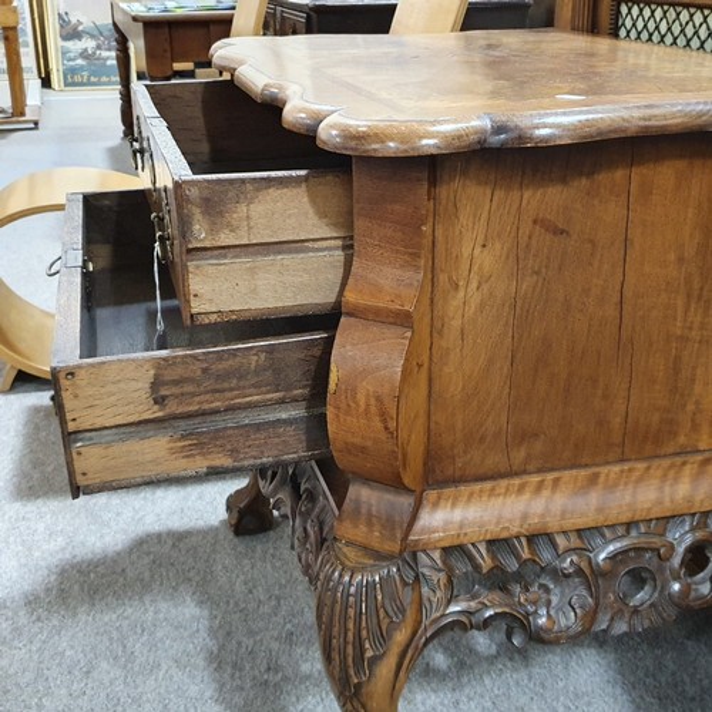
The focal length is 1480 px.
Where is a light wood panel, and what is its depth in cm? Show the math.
Pixel: (386, 326)
Opposite edges: (378, 480), (395, 161)
Size in pixels = sqrt((395 - 378)^2 + (480 - 161)^2) = 319 px
Real size ≈ 38.8 cm
Distance = focal length * real size / size in pixels = 1480 * 38.8 / 319 = 180.0 cm
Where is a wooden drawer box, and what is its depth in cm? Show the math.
Pixel: (180, 379)
Opposite edges: (60, 279), (299, 459)
Size in pixels = sqrt((299 - 60)^2 + (459 - 279)^2) = 299 px
Real size ≈ 39.3 cm
Distance = focal length * real size / size in pixels = 1480 * 39.3 / 299 = 194.5 cm
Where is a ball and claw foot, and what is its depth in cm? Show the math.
Pixel: (249, 510)
Opposite edges: (249, 533), (251, 473)
Size in pixels = sqrt((251 - 249)^2 + (533 - 473)^2) = 60 px
Real size ≈ 11.2 cm
Distance = focal length * real size / size in pixels = 1480 * 11.2 / 60 = 276.3 cm
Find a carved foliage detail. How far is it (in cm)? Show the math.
Pixel: (301, 509)
Opposite edges: (285, 464), (315, 584)
Size in pixels = sqrt((315 - 285)^2 + (584 - 464)^2) = 124 px
Real size ≈ 17.9 cm
Distance = focal length * real size / size in pixels = 1480 * 17.9 / 124 = 213.6 cm
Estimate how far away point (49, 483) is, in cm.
301.7
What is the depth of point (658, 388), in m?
1.922
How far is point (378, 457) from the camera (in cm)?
183.0
